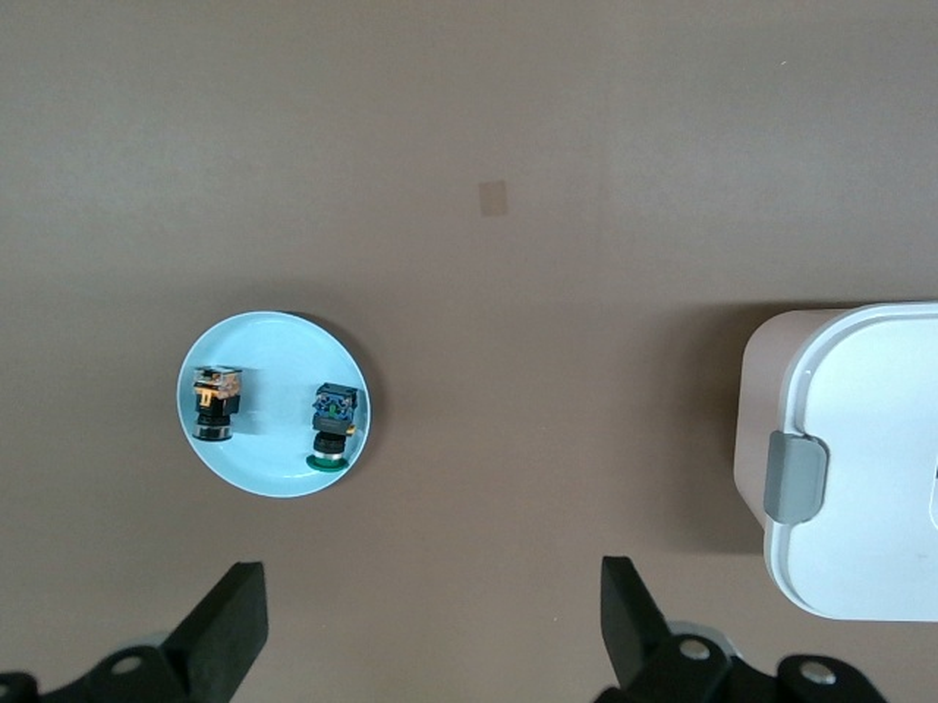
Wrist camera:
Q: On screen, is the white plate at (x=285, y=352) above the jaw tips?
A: Yes.
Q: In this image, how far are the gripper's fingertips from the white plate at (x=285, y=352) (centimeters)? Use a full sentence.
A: The gap between the jaw tips and the white plate at (x=285, y=352) is about 40.9 cm.
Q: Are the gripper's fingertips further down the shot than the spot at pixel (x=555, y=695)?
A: No.
